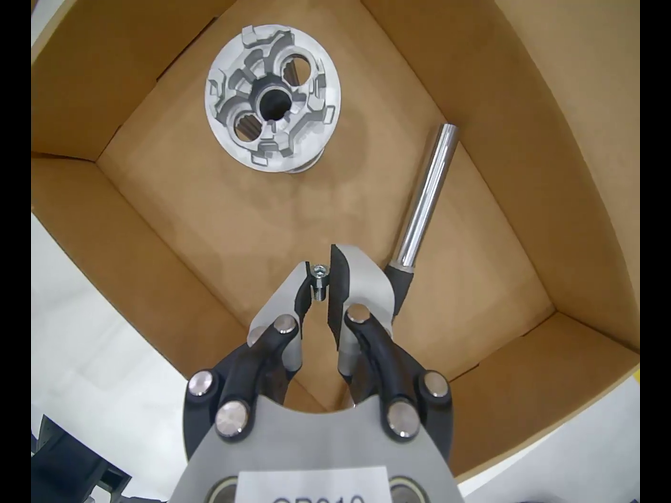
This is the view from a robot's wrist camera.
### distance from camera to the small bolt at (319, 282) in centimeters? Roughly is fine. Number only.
11

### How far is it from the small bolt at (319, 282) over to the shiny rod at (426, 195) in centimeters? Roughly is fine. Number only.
9

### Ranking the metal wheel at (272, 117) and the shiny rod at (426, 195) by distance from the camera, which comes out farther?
shiny rod

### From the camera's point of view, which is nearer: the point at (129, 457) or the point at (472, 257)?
point at (472, 257)

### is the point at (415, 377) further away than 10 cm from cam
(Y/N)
N

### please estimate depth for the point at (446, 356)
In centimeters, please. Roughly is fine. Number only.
18

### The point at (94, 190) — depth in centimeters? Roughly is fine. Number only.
14

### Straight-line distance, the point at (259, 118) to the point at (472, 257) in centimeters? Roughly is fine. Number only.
16

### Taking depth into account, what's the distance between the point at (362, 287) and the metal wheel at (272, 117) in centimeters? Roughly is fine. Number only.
8

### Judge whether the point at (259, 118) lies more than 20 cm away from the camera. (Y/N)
N

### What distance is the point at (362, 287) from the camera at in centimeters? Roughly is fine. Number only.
10

